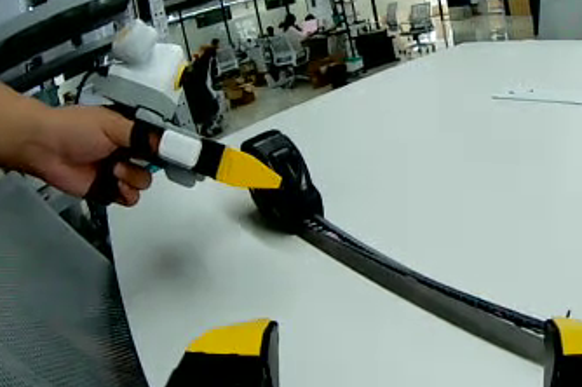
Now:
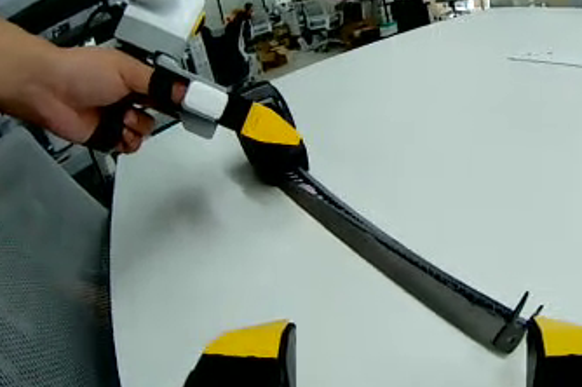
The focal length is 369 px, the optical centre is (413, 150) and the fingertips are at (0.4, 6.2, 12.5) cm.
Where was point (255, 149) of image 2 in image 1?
[261, 197]
